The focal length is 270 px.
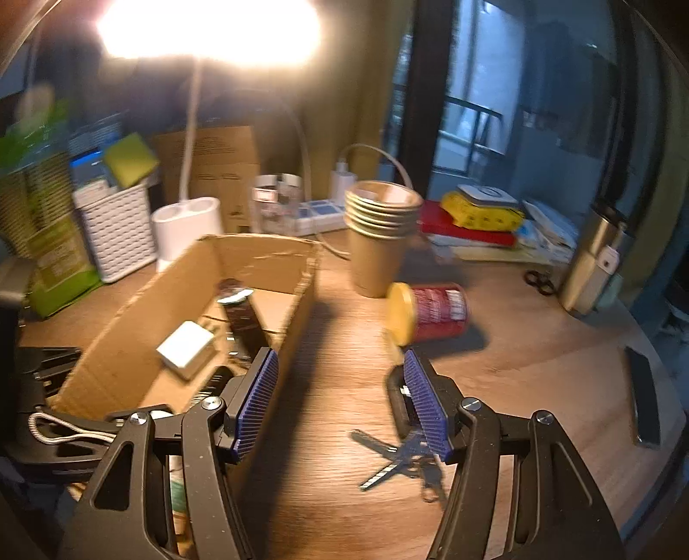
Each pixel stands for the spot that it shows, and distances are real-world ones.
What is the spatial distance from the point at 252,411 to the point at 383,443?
0.413ft

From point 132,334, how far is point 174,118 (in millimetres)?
377

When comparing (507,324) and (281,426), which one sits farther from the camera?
(507,324)

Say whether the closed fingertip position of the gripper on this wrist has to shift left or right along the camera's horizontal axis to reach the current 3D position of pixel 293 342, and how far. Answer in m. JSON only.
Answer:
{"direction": "left", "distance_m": 0.037}

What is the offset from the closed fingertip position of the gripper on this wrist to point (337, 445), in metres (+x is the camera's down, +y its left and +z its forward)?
(0.078, 0.003, 0.032)

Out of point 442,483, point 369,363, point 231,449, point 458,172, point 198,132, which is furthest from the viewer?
point 458,172

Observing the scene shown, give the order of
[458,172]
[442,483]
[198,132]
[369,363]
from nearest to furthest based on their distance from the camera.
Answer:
[442,483]
[369,363]
[198,132]
[458,172]

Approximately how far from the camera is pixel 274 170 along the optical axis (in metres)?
0.36

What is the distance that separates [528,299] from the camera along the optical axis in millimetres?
301

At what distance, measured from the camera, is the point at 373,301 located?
286mm

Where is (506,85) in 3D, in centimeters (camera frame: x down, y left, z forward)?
(-158.3, -134.2, 137.8)

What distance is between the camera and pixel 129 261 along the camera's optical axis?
0.27 meters

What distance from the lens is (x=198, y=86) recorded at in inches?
6.68

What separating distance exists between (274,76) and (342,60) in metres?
0.10

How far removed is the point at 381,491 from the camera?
0.13 metres

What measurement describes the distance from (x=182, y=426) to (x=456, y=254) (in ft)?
1.27

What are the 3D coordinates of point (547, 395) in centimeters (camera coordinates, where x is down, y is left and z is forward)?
(11.2, -20.3, 18.4)

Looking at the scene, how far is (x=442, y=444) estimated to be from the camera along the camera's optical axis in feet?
0.21

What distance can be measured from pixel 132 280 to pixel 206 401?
306 mm

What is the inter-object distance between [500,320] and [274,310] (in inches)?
9.99

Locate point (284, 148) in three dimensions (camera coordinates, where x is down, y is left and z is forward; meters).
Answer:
(-0.207, 0.087, 0.368)

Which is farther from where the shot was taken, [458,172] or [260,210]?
[458,172]

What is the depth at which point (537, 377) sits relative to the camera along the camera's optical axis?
0.20m

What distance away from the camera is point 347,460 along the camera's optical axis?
0.15 m

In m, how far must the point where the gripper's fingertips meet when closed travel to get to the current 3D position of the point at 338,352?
0.10

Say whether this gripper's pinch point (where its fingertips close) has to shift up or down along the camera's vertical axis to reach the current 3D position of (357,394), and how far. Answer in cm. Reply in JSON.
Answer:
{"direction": "down", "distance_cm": 5.3}
